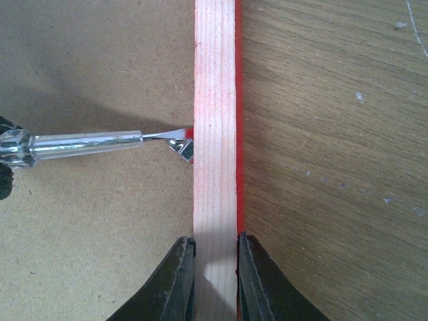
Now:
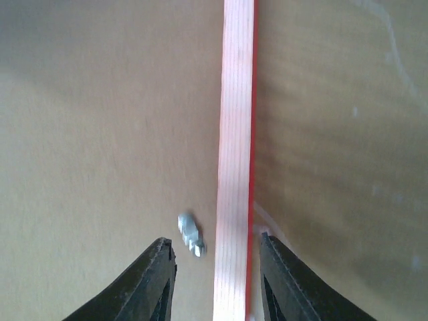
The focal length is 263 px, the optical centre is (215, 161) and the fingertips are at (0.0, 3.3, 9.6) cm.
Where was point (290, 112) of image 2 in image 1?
[277, 99]
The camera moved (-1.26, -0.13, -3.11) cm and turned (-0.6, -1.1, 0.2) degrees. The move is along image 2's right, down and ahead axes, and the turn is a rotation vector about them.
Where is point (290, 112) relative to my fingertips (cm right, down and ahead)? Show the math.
Same point in image 1: (277, 99)
Lens distortion: small
Corrected for the turn = (277, 99) rotated by (0.6, 1.1, -0.2) degrees = (282, 96)
Disparity in y = 96 - 112 = -16 px
Pixels from centre = 96 - 161 = -65 px
Depth = (focal length * move down - pixels from centre * move ahead) / disparity = (263 * (-0.13) - (-65) * (-3.11)) / (-16) = (-34.19 - 202.15) / (-16) = -236.34 / (-16) = 14.8 cm
Right of the camera = (x - centre x) * depth / focal length = (290 - 215) * 14.8 / 263 = 4.2 cm
Down from the camera = (y - centre y) * depth / focal length = (112 - 161) * 14.8 / 263 = -2.8 cm
From the fingertips = (right, down, depth) - fingertips = (4.2, -2.8, 14.8) - (0.0, 3.3, 9.6) = (4.2, -6.1, 5.2) cm
Is that point where the fingertips would close? no
